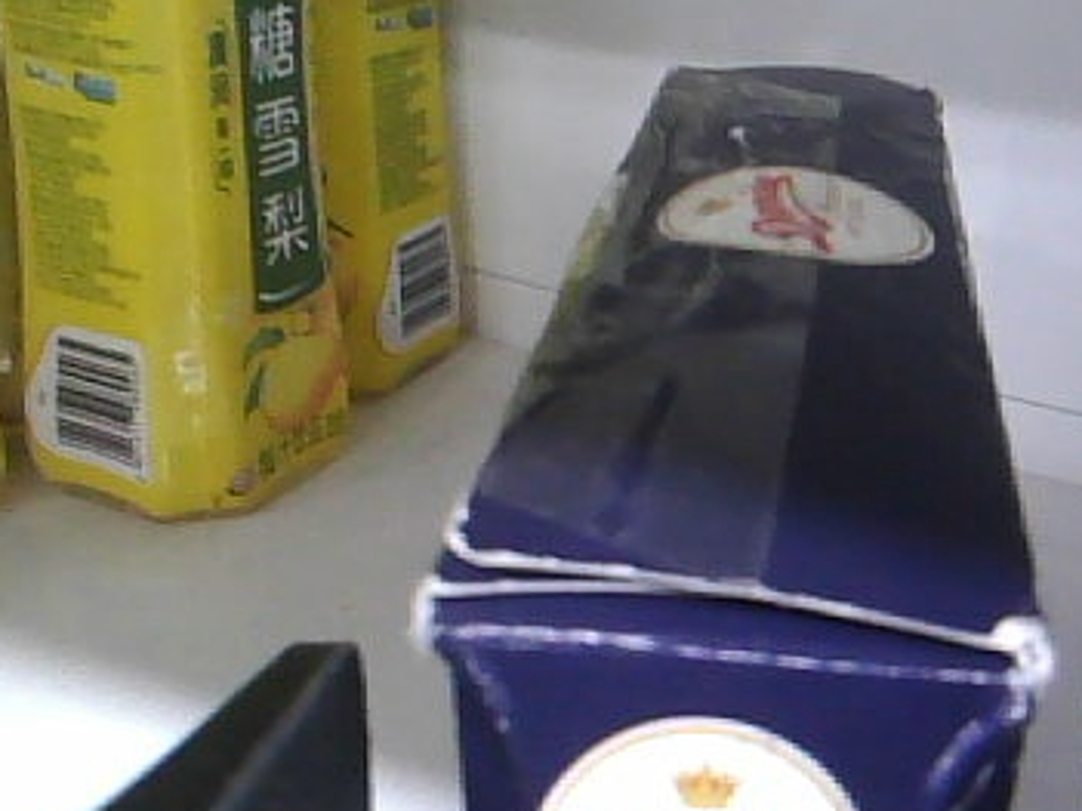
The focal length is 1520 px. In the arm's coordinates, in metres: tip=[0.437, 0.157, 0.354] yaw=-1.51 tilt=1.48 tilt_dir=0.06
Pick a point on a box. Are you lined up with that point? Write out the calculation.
Box: at (732, 615)
Spot straight below the gripper: (728, 746)
Gap right in the image ~ -0.001 m
Gap up in the image ~ -0.011 m (as if seen from straight overhead; perspective puts the point's pixel above the landing spot)
Image right, in the arm's axes = (cos(yaw), sin(yaw)) = (cos(-1.51), sin(-1.51)) = (0.061, -0.998)
Image up, in the arm's axes = (-sin(yaw), cos(yaw)) = (0.998, 0.061)
Move = gap right * image right + gap up * image up = -0.001 * (0.061, -0.998) + (-0.011) * (0.998, 0.061) = (-0.011, 0.000) m
New position = tip + move = (0.437, 0.157) + (-0.011, 0.000) = (0.426, 0.157) m
Distance to move = sqrt((-0.011)**2 + 0.000**2) = 0.011 m
Lined up (within 0.02 m)? 0.011 < 0.02, so yes
